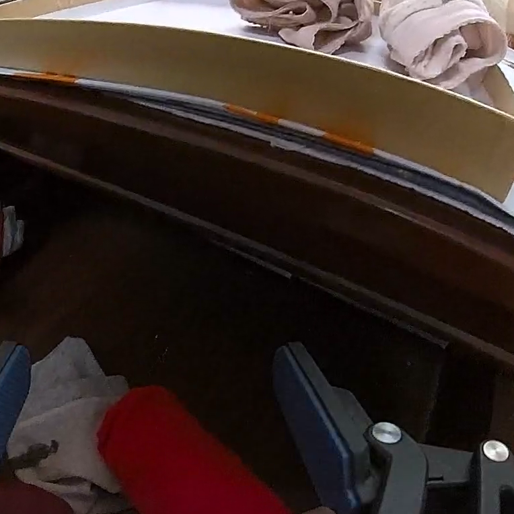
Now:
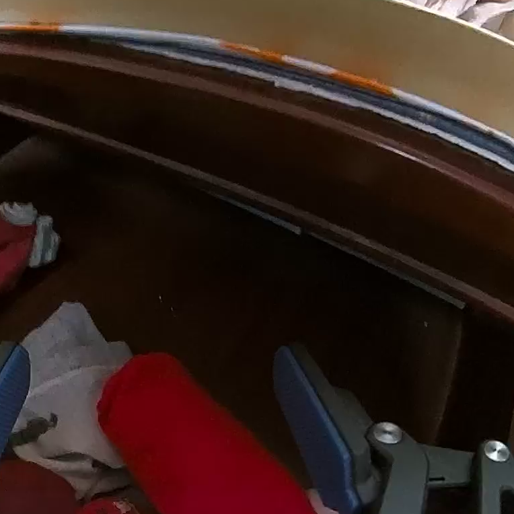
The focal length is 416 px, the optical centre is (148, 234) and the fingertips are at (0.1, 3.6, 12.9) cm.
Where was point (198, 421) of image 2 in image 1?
[192, 447]
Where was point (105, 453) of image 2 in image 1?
[103, 477]
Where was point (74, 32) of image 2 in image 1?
[87, 85]
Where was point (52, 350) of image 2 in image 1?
[54, 381]
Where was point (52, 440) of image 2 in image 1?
[52, 464]
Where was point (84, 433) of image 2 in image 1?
[83, 458]
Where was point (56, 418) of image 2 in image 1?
[57, 445]
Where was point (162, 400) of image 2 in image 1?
[158, 428]
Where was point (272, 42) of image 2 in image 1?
[269, 105]
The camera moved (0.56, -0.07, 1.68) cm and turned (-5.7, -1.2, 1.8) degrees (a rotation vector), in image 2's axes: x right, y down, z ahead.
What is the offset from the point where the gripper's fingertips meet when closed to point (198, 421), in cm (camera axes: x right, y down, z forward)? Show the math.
Match in image 1: (192, 447)
Lens distortion: too large to triangulate
Depth ≈ 17.0 cm
Right of the camera ≈ 2.2 cm
Down from the camera ≈ 8.3 cm
Offset = (right, down, depth) - fingertips = (2.2, 8.3, 17.0) - (0.1, 3.6, 12.9) = (2.1, 4.7, 4.1) cm
Would the fingertips close on that exact spot? no
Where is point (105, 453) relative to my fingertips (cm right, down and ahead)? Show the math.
Match in image 1: (103, 477)
Lens distortion: too large to triangulate
Depth ≈ 19.0 cm
Right of the camera ≈ -2.2 cm
Down from the camera ≈ 11.2 cm
Offset = (right, down, depth) - fingertips = (-2.2, 11.2, 19.0) - (0.1, 3.6, 12.9) = (-2.3, 7.6, 6.1) cm
Would the fingertips close on that exact spot? no
